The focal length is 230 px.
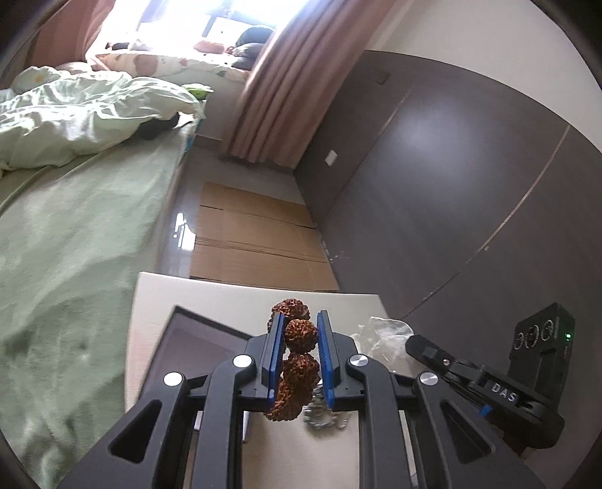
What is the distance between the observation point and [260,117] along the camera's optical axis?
50.72 inches

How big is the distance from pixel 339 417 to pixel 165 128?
0.812 m

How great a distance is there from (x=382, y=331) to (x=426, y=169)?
804 millimetres

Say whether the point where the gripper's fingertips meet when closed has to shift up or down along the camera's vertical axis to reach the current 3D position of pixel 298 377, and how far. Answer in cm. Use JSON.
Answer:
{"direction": "down", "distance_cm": 2.5}

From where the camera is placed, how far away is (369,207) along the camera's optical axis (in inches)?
39.89

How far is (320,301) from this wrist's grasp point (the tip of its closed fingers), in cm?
26.6

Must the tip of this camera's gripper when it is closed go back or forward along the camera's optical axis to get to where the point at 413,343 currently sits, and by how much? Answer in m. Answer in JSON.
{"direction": "forward", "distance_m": 0.032}

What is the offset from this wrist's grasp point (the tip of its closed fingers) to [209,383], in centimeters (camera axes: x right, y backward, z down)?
(-3.1, 6.5, 0.8)

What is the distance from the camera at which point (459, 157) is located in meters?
0.613

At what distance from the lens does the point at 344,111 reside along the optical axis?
1241mm

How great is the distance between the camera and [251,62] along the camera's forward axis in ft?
3.625

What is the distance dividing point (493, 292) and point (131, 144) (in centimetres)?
108.1

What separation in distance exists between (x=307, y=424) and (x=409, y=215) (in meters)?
0.797

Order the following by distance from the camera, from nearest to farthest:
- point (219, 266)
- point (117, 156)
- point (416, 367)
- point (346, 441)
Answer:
point (416, 367), point (346, 441), point (117, 156), point (219, 266)

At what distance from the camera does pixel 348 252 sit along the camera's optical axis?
110.7 cm

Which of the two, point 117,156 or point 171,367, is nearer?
point 171,367

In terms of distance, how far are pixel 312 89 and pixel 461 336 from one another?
62.00 inches

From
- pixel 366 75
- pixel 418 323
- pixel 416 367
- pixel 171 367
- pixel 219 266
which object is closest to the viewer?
pixel 416 367

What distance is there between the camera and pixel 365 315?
41.6 centimetres

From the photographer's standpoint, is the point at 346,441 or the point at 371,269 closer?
the point at 346,441

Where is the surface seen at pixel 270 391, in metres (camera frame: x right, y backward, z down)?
(-0.010, -0.070, 0.047)

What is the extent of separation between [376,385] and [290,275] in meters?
0.983

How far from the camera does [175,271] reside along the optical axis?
0.779m

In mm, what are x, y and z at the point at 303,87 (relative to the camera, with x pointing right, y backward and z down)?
(19, -1194, -1098)

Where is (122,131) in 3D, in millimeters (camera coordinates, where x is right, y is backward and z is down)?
(-449, -386, -319)

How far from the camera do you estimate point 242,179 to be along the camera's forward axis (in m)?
1.411

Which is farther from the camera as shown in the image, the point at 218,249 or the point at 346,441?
the point at 218,249
